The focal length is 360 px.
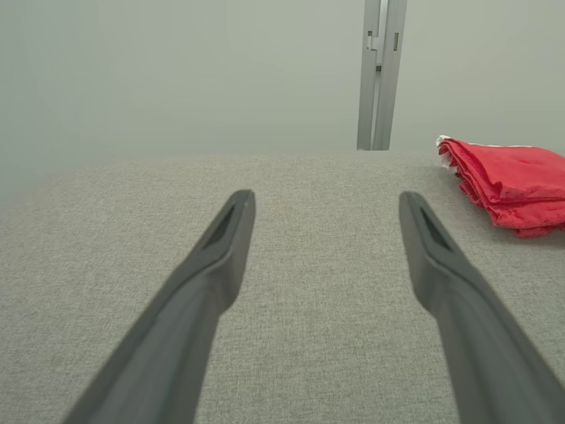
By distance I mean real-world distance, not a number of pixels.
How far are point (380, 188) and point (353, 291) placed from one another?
6.39 inches

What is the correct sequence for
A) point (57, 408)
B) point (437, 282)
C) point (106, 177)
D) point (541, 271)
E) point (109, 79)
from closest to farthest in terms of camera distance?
point (437, 282) < point (57, 408) < point (541, 271) < point (106, 177) < point (109, 79)

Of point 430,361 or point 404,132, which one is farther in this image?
point 404,132

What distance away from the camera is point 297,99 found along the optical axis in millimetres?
774

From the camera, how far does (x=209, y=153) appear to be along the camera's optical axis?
2.779 feet

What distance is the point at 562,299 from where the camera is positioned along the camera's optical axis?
254 millimetres

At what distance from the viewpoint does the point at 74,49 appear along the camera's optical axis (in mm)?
726

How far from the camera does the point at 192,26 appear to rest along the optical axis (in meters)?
0.699

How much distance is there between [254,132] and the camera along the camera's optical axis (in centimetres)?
81.6

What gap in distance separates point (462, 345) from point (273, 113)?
765 millimetres

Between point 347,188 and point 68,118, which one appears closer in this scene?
point 347,188

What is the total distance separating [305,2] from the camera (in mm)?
669

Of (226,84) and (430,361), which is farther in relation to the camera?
(226,84)

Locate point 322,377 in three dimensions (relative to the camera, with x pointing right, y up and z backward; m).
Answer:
(0.025, -0.100, -0.225)

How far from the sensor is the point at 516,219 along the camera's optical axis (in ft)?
0.954

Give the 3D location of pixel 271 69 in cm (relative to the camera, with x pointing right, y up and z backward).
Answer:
(-2.3, 30.1, -74.2)

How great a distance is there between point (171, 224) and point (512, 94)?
30.83 inches

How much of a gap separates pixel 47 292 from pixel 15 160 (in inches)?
28.95

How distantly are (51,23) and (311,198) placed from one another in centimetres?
67.5

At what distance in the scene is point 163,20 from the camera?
0.694 meters

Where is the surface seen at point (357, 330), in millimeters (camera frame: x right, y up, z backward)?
(51, -80, -248)

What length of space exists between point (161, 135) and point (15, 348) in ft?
2.084

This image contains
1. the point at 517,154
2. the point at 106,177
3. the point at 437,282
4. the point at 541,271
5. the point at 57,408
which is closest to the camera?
the point at 437,282
